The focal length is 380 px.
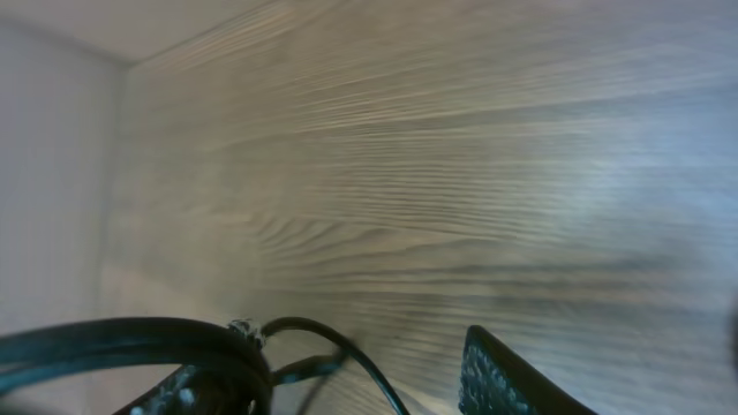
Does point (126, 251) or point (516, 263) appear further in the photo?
point (126, 251)

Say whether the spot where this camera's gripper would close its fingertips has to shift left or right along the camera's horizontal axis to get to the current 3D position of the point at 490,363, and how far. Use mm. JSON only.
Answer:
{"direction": "right", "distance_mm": 25}

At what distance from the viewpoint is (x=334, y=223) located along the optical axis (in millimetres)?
351

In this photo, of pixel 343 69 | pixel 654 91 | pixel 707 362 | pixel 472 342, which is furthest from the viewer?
pixel 343 69

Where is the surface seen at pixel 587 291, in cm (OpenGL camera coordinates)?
(13.2, -5.1, -22.2)

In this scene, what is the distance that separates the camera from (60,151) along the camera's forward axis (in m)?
0.668

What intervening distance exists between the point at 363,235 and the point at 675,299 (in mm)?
214

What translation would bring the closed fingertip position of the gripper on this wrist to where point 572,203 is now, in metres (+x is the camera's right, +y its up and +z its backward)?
(0.128, 0.036, -0.136)

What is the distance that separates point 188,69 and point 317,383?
0.490 meters

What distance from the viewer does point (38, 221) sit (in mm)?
648

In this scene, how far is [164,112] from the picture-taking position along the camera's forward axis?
23.91 inches

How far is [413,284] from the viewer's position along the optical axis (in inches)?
11.60

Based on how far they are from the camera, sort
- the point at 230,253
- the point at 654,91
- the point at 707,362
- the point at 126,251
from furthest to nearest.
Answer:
the point at 126,251, the point at 230,253, the point at 654,91, the point at 707,362

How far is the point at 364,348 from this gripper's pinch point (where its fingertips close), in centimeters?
23.9

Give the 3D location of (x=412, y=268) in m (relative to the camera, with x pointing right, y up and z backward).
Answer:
(0.037, -0.049, -0.297)

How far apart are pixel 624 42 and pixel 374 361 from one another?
285mm

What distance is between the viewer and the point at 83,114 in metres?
0.694

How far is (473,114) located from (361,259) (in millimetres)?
151

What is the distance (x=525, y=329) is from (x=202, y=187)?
1.427ft

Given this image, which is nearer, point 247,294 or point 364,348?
point 364,348

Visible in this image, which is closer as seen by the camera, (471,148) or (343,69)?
(471,148)

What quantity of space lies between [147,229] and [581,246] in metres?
0.618

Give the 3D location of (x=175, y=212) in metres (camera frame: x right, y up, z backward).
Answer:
(-0.280, -0.011, -0.550)

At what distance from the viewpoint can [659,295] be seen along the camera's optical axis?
201 mm

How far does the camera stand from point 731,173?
0.618 feet

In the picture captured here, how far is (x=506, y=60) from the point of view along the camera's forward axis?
0.265m

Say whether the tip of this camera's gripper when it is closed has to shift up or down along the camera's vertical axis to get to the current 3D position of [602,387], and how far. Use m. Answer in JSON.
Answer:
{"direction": "down", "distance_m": 0.070}
